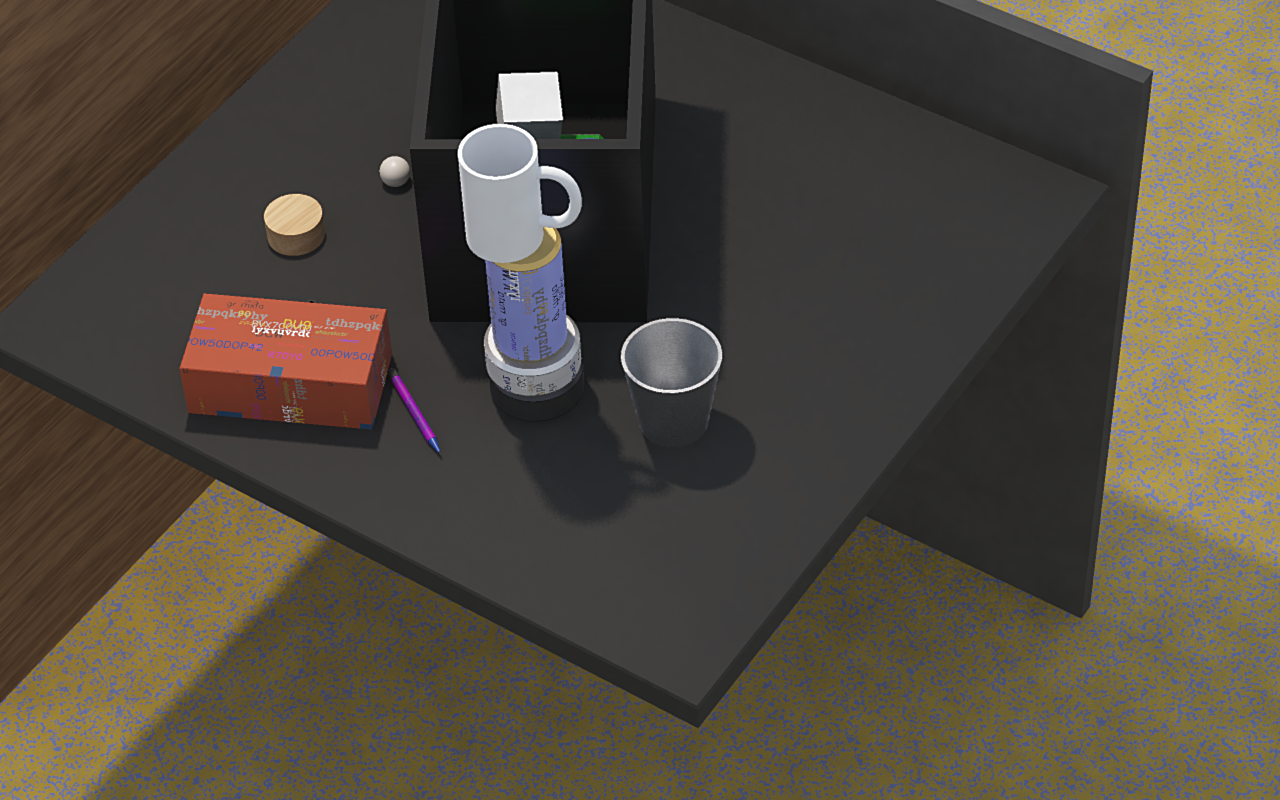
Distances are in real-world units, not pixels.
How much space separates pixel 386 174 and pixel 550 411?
0.339 metres

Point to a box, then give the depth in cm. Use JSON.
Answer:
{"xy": [286, 361], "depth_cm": 288.6}

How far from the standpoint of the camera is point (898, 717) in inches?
138.88

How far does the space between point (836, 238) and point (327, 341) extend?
496 mm

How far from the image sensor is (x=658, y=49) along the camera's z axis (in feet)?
10.609

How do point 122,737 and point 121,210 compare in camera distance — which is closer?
point 121,210

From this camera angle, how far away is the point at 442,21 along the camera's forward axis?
9.807 feet

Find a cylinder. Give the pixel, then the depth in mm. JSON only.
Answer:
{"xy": [294, 224], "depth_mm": 3047}

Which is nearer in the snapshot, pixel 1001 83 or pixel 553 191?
pixel 553 191

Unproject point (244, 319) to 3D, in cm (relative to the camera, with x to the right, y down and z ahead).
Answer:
(-35.4, -7.2, 292.2)

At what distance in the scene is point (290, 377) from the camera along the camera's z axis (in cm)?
287.4

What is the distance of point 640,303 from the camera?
2969 millimetres

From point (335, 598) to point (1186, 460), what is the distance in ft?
3.240

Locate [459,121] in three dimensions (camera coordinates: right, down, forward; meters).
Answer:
(-0.174, -0.269, 3.151)

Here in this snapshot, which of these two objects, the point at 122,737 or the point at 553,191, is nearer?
the point at 553,191

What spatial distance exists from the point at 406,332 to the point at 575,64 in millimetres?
338

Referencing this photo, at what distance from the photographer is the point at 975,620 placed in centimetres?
361.2

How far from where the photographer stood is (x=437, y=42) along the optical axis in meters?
2.946

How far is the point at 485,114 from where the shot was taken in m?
3.174
